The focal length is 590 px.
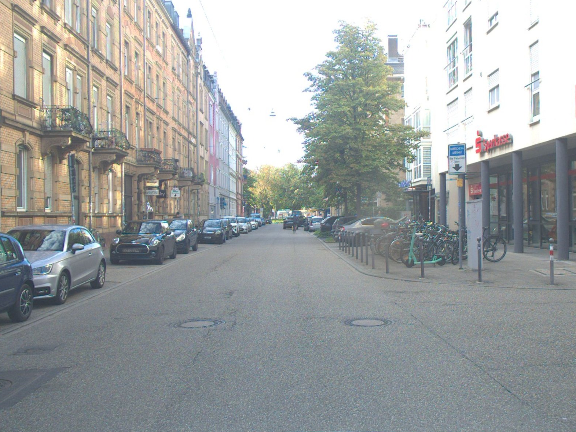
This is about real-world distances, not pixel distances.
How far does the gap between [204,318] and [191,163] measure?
4818cm

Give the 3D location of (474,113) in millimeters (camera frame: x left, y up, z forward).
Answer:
(-7388, 3861, 23062)

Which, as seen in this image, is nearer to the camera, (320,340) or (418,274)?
(320,340)

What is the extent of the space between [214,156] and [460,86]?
165 ft

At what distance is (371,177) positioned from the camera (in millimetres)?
35379

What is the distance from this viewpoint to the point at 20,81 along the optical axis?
67.9 feet

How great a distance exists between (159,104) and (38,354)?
121ft

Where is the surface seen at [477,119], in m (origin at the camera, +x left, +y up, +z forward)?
(-7.40, 3.58, 22.74)

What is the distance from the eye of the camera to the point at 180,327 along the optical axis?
27.1 ft

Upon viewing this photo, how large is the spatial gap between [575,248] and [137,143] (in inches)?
1030

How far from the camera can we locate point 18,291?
9202mm

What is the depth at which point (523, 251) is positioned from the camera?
1895 centimetres

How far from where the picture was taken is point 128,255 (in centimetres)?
1977

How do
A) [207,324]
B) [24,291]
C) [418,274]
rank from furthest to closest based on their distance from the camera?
[418,274], [24,291], [207,324]

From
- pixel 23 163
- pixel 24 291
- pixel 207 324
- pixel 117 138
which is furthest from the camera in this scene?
pixel 117 138

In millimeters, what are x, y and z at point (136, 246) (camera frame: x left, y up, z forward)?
(5009, -953, 19855)

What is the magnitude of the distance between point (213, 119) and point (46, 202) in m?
51.4

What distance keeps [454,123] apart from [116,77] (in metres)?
17.6

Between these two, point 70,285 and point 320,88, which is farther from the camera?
point 320,88

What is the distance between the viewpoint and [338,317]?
877cm

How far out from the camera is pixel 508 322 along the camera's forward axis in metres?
7.93

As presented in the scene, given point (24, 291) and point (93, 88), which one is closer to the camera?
point (24, 291)

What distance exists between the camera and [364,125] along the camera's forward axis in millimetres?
36173
